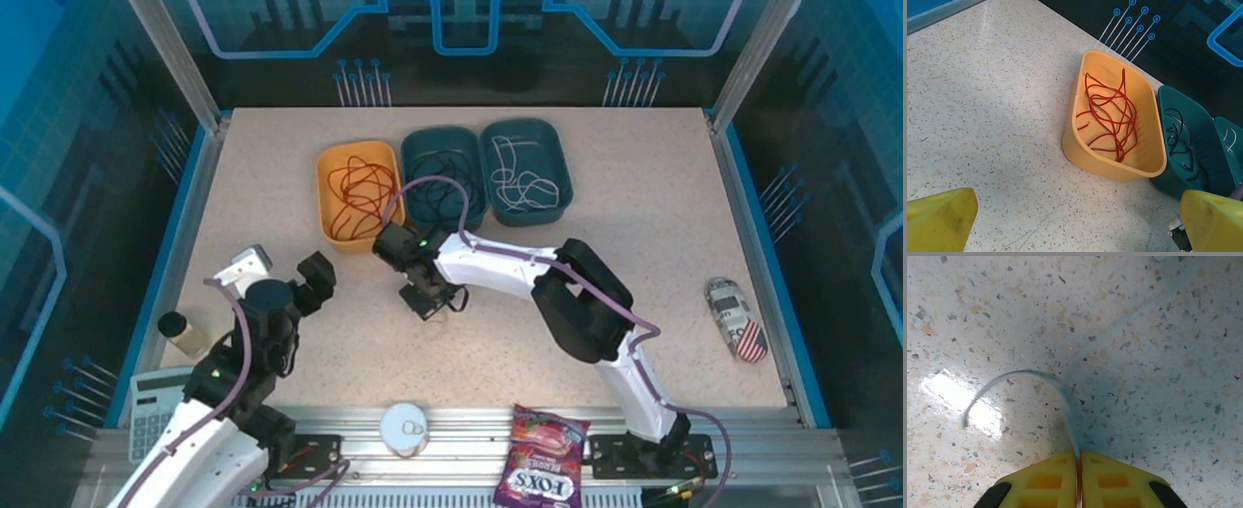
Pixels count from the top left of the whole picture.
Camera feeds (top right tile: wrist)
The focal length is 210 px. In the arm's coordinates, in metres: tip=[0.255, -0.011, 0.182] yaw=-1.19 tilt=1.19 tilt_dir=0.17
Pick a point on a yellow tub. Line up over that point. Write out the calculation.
Yellow tub: at (1080, 152)
Going straight down, the gripper lands at: (1002, 246)
Offset right in the image ≈ 0.067 m
Offset up in the image ≈ 0.108 m
Image right, in the arm's axes = (cos(yaw), sin(yaw)) = (cos(-1.19), sin(-1.19)) = (0.372, -0.928)
Image up, in the arm's axes = (-sin(yaw), cos(yaw)) = (0.928, 0.372)
Move = offset right × image right + offset up × image up = 0.067 × (0.372, -0.928) + 0.108 × (0.928, 0.372) = (0.125, -0.022) m
Goal = tip + move = (0.255, -0.011) + (0.125, -0.022) = (0.380, -0.033) m
Length of the move = √(0.125² + (-0.022)²) = 0.127 m
Lined up to begin with (within 0.02 m)? 0.127 ≥ 0.02, so no
